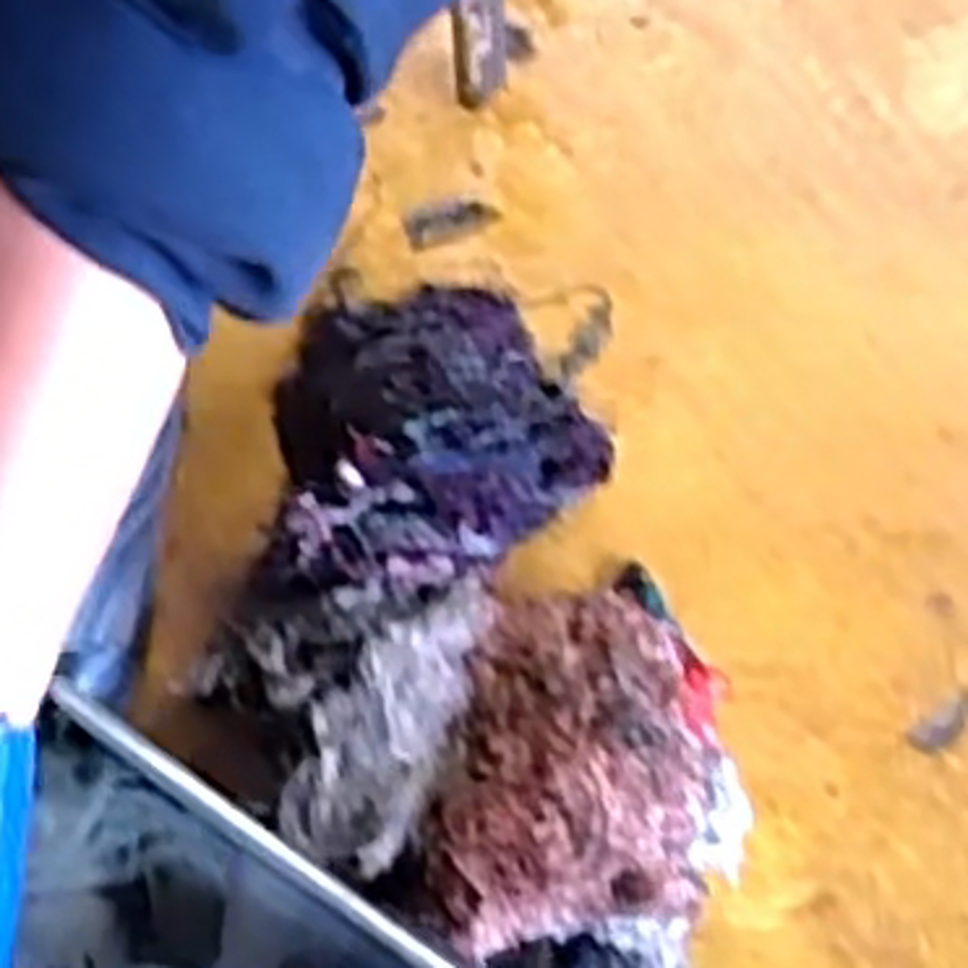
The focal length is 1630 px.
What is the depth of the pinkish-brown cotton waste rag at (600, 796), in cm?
75.0
